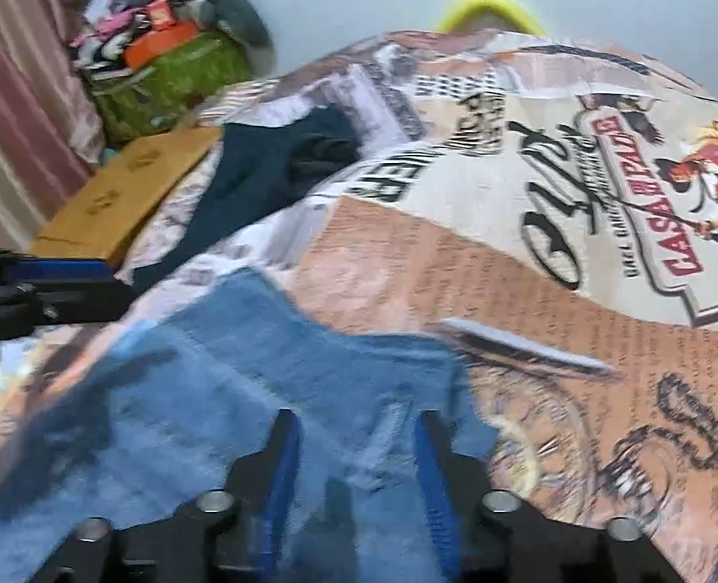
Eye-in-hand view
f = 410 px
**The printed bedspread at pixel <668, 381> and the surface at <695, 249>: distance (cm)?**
around 14.0 cm

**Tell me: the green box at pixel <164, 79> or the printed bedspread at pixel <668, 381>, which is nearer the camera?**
the printed bedspread

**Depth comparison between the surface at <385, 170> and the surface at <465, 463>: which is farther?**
the surface at <385, 170>

